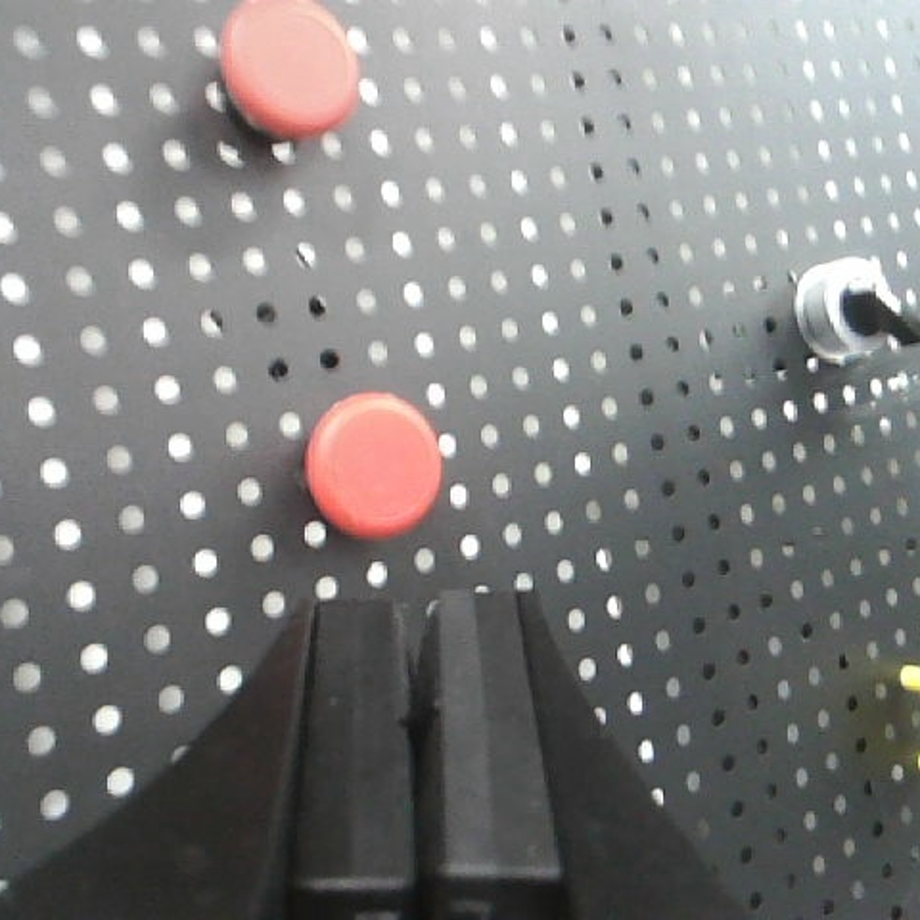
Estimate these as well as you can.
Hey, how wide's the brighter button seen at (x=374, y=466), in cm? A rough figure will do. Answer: approx. 4 centimetres
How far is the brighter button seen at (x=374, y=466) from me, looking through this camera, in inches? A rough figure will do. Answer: approx. 10 inches
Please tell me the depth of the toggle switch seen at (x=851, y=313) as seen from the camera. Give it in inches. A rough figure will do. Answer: approx. 13 inches
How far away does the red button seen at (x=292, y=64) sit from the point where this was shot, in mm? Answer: approx. 247 millimetres
